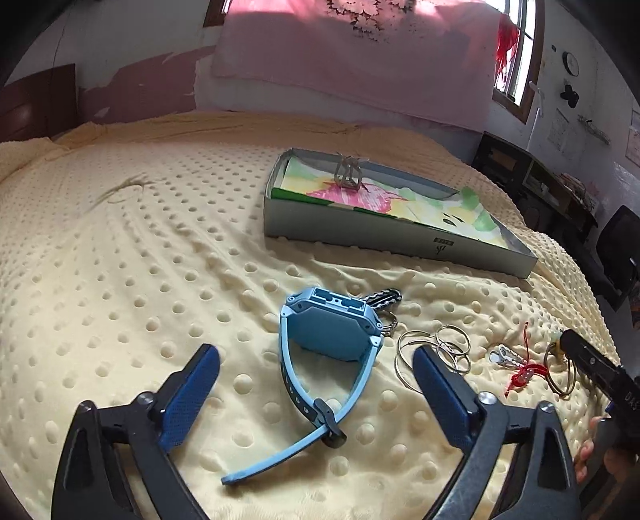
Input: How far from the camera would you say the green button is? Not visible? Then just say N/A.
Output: N/A
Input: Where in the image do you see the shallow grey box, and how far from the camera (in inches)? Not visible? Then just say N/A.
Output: (400, 240), 8.2 inches
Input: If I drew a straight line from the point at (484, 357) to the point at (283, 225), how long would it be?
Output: Roughly 7.5 inches
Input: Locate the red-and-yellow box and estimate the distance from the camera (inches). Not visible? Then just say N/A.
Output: N/A
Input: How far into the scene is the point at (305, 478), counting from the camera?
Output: Roughly 3.2 inches
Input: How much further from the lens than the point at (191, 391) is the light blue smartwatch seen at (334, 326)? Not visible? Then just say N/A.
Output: Roughly 1.8 inches
